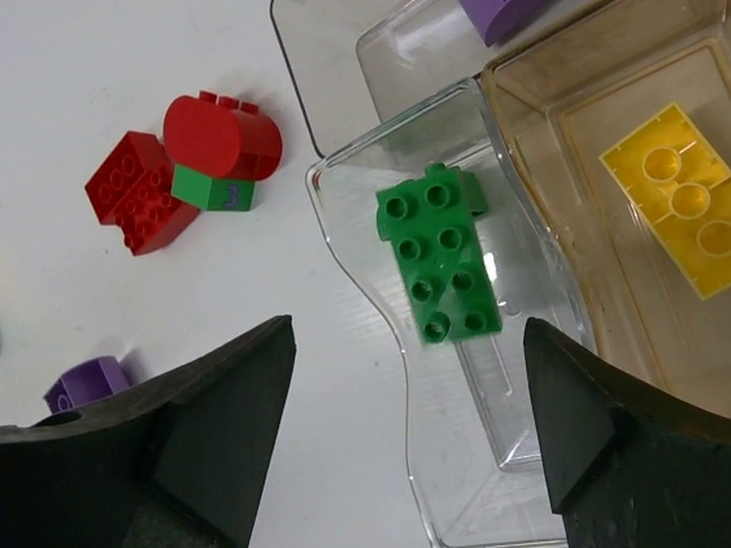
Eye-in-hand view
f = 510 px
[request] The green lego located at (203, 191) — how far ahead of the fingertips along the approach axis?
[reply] 12.8 cm
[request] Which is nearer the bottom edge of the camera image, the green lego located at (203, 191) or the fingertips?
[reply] the fingertips
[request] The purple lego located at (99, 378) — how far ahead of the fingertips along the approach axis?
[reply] 8.2 cm
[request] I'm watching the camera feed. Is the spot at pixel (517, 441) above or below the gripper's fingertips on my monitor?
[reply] below
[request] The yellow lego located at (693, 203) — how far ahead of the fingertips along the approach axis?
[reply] 4.8 cm
